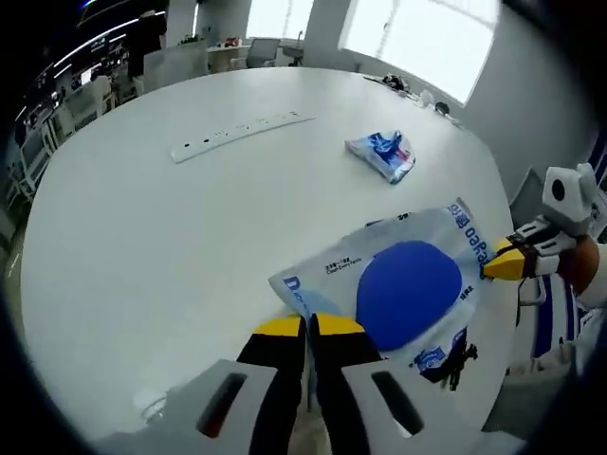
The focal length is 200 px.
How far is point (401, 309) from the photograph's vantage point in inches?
4.65

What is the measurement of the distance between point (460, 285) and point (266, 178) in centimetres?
24.4

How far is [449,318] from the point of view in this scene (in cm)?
12.5

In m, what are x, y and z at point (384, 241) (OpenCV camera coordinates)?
(0.059, 0.012, 0.150)

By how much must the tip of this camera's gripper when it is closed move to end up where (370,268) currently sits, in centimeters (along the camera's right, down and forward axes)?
(4.6, -2.0, 1.3)

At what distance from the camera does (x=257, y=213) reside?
20.5cm

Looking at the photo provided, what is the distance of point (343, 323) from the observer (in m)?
0.094

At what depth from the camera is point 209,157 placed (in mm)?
246

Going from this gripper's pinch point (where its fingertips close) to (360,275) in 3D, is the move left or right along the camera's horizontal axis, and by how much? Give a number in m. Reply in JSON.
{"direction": "right", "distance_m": 0.039}

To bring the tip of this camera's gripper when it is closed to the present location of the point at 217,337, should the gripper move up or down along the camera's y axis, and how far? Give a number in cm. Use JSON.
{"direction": "down", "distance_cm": 3.7}

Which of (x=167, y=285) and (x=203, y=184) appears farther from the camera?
(x=203, y=184)

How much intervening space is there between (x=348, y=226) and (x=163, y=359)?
22.7cm

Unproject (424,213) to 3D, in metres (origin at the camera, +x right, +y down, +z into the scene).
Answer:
(0.110, -0.012, 0.169)

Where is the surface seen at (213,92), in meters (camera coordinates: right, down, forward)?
(-0.269, -0.375, 0.421)

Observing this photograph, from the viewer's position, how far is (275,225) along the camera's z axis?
20.1 centimetres

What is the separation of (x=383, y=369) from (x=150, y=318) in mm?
177

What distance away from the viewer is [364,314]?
11.9 centimetres

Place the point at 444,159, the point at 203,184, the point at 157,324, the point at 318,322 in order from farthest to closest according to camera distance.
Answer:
the point at 444,159 > the point at 203,184 > the point at 157,324 > the point at 318,322

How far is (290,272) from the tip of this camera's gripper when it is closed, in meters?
0.023

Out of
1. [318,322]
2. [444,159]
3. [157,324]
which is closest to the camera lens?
[318,322]

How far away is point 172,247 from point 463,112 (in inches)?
95.79

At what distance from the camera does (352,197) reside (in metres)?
0.250

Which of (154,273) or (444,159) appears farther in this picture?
(444,159)

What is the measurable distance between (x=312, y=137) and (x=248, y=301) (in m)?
0.281

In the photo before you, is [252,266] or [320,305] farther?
[252,266]

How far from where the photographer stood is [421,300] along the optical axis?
0.398 feet

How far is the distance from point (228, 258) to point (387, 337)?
14.5 centimetres
